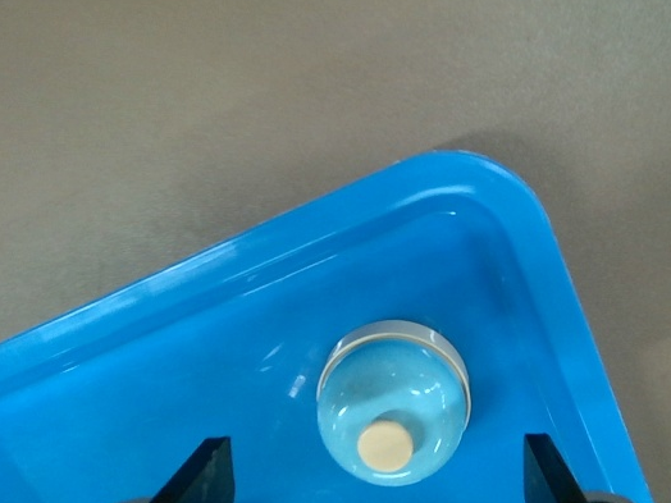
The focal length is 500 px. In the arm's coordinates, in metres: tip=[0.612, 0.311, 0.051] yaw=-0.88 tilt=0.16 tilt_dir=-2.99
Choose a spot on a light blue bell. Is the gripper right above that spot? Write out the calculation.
Light blue bell: at (392, 408)
Going straight down, the gripper lands at: (381, 426)
Gap right in the picture ≈ 0.004 m
Gap up in the picture ≈ 0.005 m
Picture right, in the arm's axes = (cos(yaw), sin(yaw)) = (cos(-0.88), sin(-0.88)) = (0.637, -0.771)
Picture up, in the arm's axes = (-sin(yaw), cos(yaw)) = (0.771, 0.637)
Move = gap right × picture right + gap up × picture up = 0.004 × (0.637, -0.771) + 0.005 × (0.771, 0.637) = (0.006, 0.000) m
Target = tip + move = (0.612, 0.311) + (0.006, 0.000) = (0.618, 0.311) m
Distance to move = √(0.006² + 0.000²) = 0.006 m
Lined up (within 0.02 m)? 0.006 < 0.02, so yes
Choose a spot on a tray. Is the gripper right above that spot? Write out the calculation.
Tray: at (510, 200)
Going straight down, the gripper lands at: (381, 426)
Gap right in the picture ≈ 0.044 m
Gap up in the picture ≈ 0.078 m
Picture right, in the arm's axes = (cos(yaw), sin(yaw)) = (cos(-0.88), sin(-0.88)) = (0.637, -0.771)
Picture up, in the arm's axes = (-sin(yaw), cos(yaw)) = (0.771, 0.637)
Move = gap right × picture right + gap up × picture up = 0.044 × (0.637, -0.771) + 0.078 × (0.771, 0.637) = (0.088, 0.016) m
Target = tip + move = (0.612, 0.311) + (0.088, 0.016) = (0.700, 0.327) m
Distance to move = √(0.088² + 0.016²) = 0.089 m
Lined up (within 0.02 m)? 0.089 ≥ 0.02, so no
